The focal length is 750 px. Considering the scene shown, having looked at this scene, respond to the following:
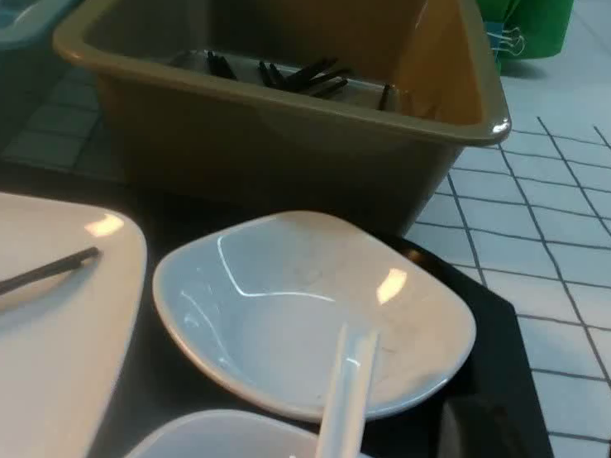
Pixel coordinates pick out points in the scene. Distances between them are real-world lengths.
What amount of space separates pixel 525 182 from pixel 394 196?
6.98 inches

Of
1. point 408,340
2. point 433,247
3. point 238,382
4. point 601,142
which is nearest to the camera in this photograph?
point 238,382

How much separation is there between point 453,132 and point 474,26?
169 mm

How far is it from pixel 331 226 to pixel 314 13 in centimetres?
28.6

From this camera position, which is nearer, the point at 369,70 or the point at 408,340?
the point at 408,340

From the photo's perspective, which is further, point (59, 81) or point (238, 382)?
point (59, 81)

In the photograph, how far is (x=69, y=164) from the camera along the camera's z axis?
435 millimetres

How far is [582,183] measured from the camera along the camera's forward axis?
544 mm

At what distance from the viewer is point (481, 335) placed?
1.105 feet

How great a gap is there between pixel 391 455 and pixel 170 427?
92 millimetres

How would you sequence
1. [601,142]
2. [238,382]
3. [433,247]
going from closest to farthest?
[238,382] < [433,247] < [601,142]

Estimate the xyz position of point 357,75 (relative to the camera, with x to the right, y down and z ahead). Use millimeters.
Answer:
(43, -126, 622)

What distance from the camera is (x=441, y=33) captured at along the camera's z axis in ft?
1.829

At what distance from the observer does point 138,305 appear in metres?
0.310

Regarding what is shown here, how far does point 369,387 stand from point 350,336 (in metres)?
0.051

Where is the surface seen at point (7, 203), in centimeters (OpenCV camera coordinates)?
(-14.2, -1.2, 35.5)

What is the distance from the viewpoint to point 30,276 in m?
0.320

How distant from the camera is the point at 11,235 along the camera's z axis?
0.345 meters

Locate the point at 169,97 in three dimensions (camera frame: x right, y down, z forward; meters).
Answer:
(-0.065, -0.063, 0.357)

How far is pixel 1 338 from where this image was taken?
11.71 inches

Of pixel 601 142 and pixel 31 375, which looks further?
pixel 601 142

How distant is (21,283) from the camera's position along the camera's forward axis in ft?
1.041

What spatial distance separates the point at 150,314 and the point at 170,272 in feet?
0.073
